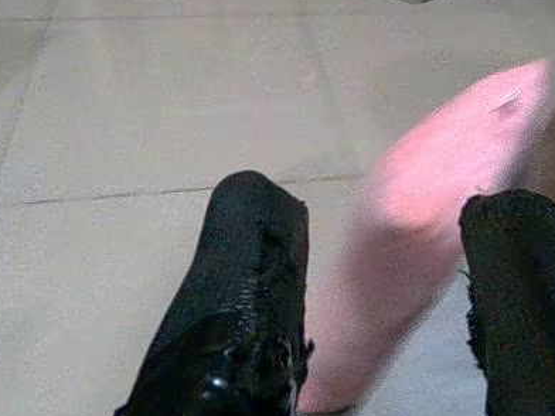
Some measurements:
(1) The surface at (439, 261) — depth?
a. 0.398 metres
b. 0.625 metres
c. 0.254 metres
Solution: a. 0.398 metres
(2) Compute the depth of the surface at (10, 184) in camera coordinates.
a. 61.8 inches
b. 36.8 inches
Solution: b. 36.8 inches
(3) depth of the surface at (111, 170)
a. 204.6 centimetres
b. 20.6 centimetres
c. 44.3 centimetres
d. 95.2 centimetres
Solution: d. 95.2 centimetres
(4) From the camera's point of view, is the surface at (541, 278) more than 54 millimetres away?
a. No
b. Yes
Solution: b. Yes
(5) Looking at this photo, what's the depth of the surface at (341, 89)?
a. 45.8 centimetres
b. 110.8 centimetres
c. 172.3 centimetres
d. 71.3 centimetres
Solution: b. 110.8 centimetres
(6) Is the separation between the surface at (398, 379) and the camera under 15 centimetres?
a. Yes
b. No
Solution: b. No
